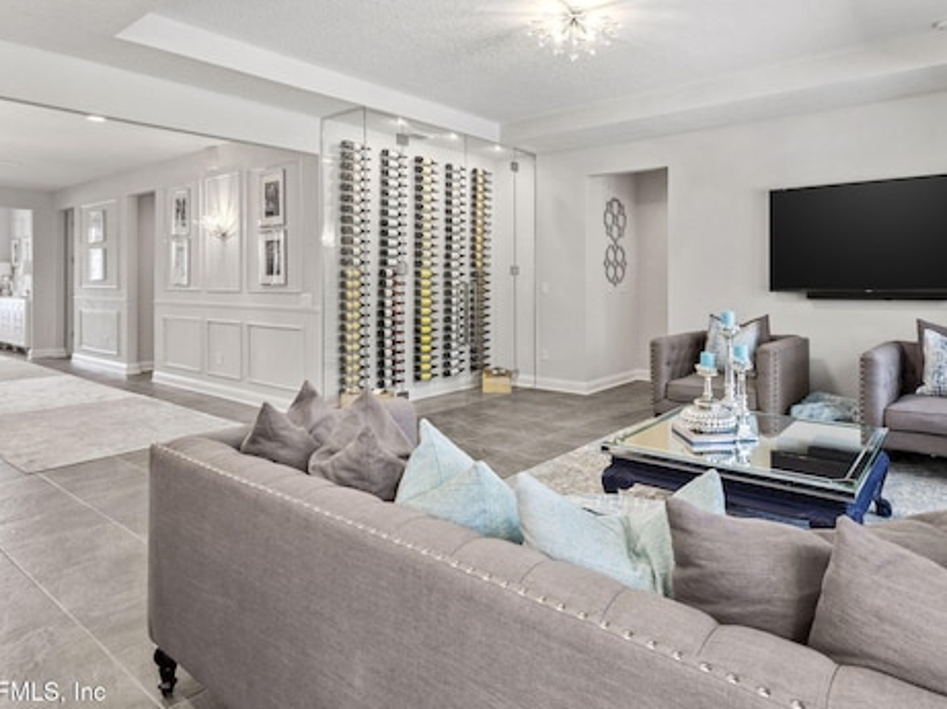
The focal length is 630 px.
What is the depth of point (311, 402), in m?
2.084
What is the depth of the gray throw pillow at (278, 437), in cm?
180.7
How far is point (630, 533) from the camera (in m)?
1.142
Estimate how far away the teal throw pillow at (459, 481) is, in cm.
130.5
